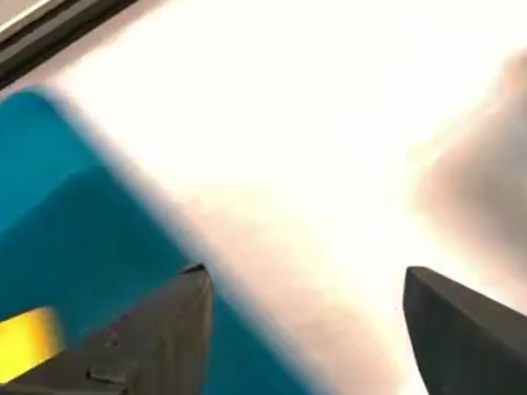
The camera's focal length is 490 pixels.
1. How far would my fingertips travel in a straight line to get to the yellow block at (14, 344)?
About 0.200 m.
